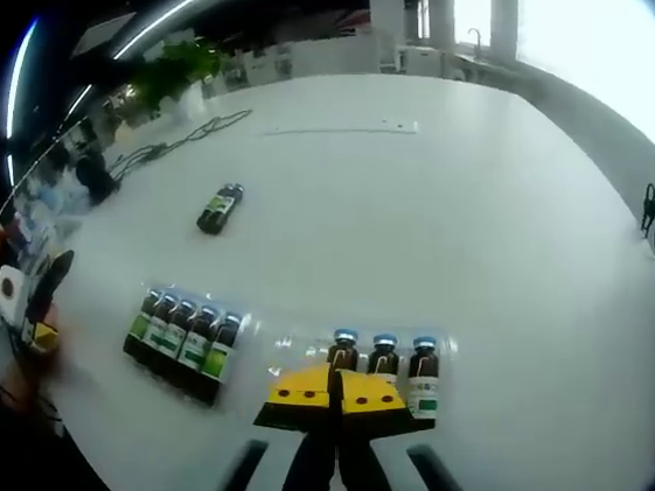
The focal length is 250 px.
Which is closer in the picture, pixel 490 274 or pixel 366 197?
pixel 490 274

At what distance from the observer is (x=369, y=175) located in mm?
284

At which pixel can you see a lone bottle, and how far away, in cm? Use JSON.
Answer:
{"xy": [220, 207], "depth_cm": 25.7}

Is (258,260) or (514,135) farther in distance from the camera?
(514,135)

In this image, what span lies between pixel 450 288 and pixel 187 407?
0.224m

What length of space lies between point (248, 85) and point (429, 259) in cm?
489.6

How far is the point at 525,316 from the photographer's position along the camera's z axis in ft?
0.466

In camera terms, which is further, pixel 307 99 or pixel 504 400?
pixel 307 99

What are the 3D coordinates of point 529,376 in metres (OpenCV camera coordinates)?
(0.141, 0.093, 0.112)

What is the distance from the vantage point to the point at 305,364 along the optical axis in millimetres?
153

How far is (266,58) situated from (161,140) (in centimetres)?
411.7

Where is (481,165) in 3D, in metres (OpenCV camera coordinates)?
(0.210, -0.112, 0.279)

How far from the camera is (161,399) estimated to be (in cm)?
13.8

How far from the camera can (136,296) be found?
0.693ft

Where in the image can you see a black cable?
(179, 142)

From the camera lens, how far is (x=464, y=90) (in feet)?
1.855

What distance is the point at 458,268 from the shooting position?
0.600ft

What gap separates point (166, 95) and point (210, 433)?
2.953 ft

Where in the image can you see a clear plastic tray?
[286,346]

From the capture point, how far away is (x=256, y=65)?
350.5 cm

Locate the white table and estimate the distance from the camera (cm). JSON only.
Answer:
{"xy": [447, 218], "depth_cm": 22.2}

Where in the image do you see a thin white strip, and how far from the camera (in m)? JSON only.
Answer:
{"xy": [342, 128], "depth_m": 0.390}
